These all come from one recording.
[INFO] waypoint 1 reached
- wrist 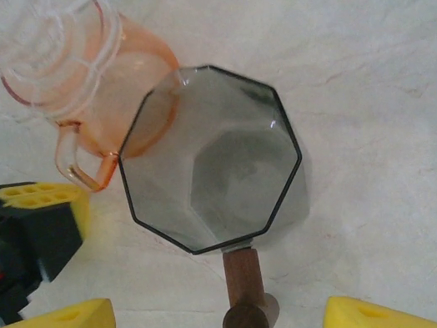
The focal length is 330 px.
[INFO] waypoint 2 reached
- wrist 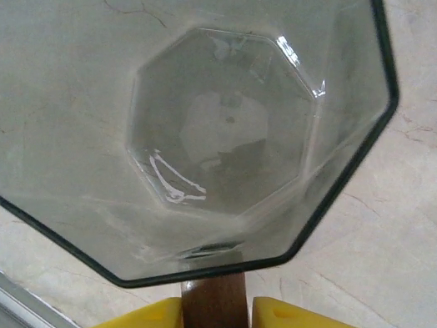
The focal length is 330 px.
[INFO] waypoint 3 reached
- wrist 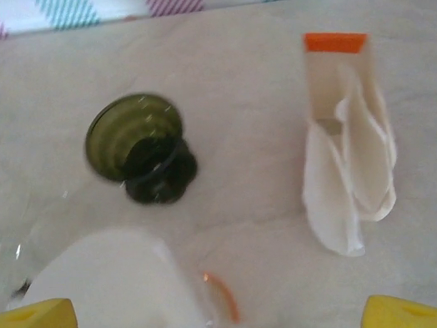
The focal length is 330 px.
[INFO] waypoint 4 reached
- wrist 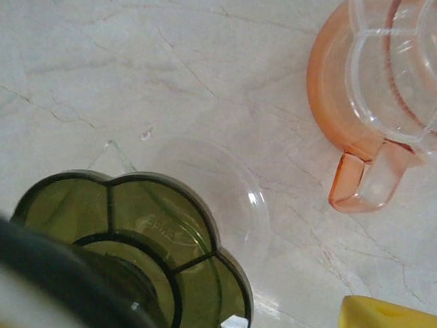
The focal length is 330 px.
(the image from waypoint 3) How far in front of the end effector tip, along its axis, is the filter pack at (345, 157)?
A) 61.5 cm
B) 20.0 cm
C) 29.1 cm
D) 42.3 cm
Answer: B) 20.0 cm
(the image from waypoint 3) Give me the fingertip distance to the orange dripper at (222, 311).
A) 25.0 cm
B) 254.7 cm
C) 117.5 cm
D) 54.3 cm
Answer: A) 25.0 cm
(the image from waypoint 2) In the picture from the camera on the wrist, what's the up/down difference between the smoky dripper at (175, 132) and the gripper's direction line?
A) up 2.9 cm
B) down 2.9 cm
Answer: A) up 2.9 cm
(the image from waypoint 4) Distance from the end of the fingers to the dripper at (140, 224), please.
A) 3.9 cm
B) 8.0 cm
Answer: A) 3.9 cm
